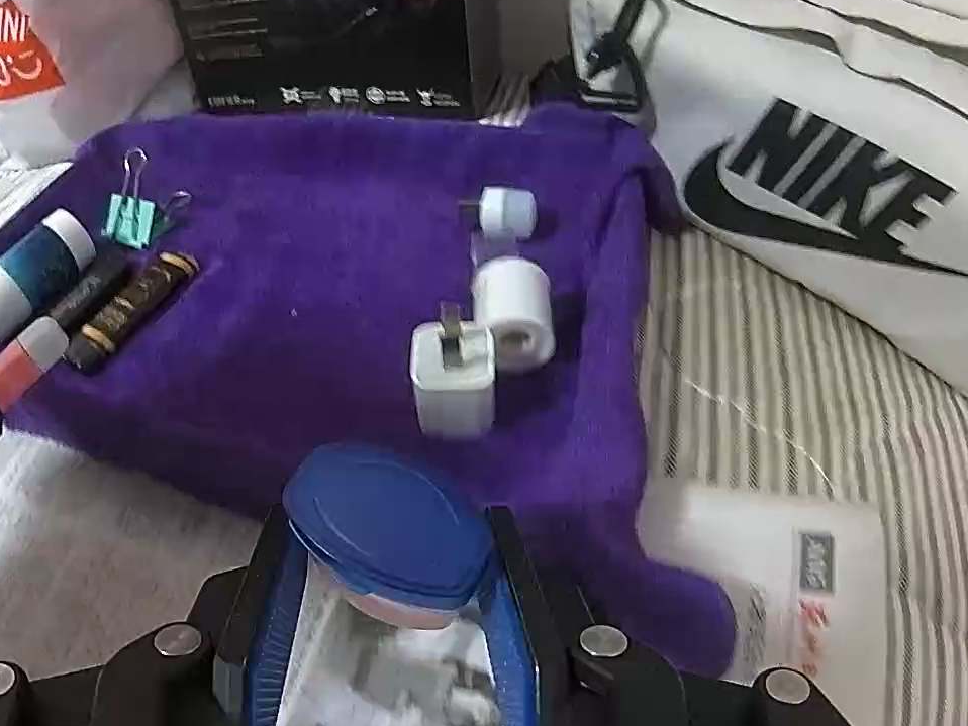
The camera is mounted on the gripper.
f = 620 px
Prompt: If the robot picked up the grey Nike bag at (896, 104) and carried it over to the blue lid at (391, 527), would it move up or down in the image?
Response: Down.

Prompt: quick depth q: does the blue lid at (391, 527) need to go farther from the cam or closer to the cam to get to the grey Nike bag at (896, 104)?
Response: Farther.

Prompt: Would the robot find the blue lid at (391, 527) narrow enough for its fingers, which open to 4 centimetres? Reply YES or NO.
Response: YES.

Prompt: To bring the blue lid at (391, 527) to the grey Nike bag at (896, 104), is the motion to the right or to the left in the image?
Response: Right.

